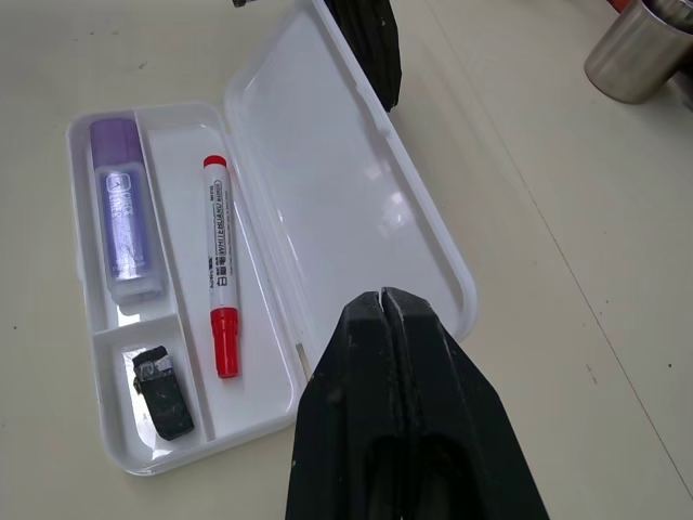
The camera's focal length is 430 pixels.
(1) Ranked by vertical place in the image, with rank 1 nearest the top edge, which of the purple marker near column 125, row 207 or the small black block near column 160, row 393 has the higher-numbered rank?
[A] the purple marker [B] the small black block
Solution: B
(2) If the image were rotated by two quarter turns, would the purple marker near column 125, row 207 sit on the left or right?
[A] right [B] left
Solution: A
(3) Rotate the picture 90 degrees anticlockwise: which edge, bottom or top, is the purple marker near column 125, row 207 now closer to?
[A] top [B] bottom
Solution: B
